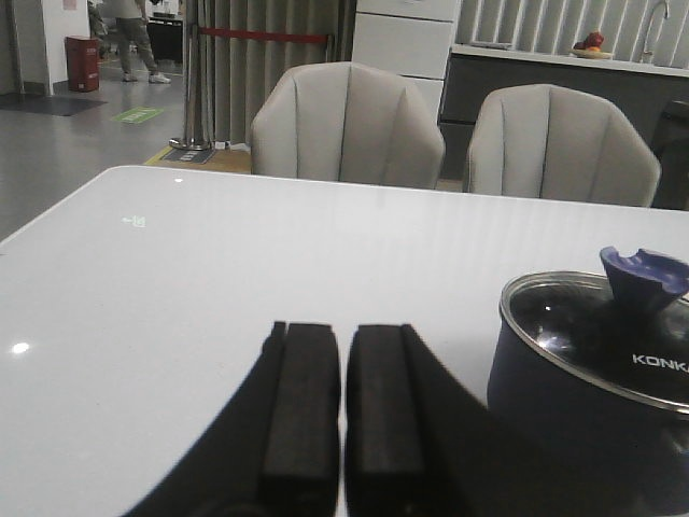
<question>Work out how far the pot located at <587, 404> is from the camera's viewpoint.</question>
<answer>Somewhere near 0.305m.</answer>
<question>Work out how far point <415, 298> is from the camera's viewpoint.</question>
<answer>Somewhere near 0.558m.</answer>
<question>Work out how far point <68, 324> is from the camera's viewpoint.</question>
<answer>Somewhere near 0.453m.</answer>
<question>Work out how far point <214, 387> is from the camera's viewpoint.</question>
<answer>Somewhere near 0.400m.</answer>
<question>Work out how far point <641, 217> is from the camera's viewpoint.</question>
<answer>Somewhere near 0.898m.</answer>
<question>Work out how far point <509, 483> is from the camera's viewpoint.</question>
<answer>Somewhere near 0.067m.</answer>
